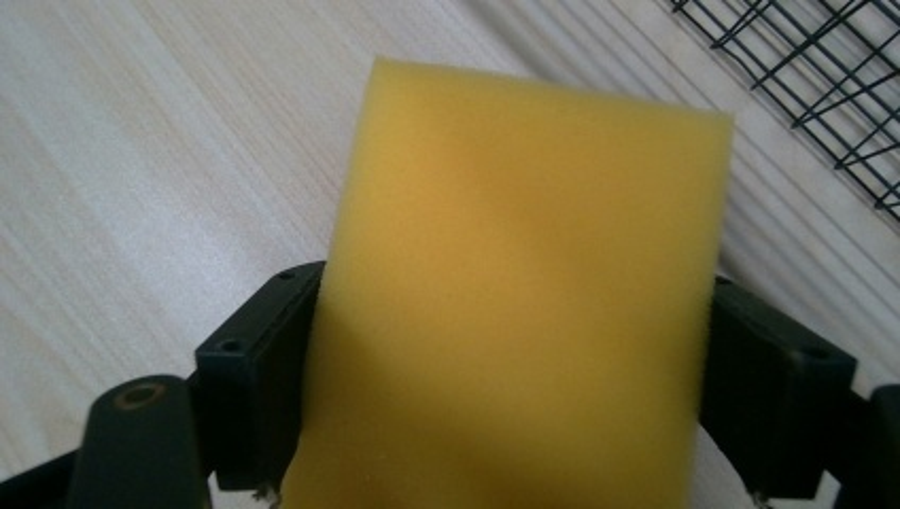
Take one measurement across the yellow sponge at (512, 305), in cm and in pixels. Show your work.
Real size: about 6.8 cm
Edge pixels: (326, 281), (705, 331)
Apparent size = sqrt((705 - 326)^2 + (331 - 281)^2) = 382 px
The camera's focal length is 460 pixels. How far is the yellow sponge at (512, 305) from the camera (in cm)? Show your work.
Depth = focal length * real size / apparent size = 460 * 6.8 / 382 = 8.2 cm
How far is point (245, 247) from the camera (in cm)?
11.5
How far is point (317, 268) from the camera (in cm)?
10.9
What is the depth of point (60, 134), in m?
0.121
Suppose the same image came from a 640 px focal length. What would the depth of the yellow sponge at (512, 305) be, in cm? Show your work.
Depth = focal length * real size / apparent size = 640 * 6.8 / 382 = 11.4 cm
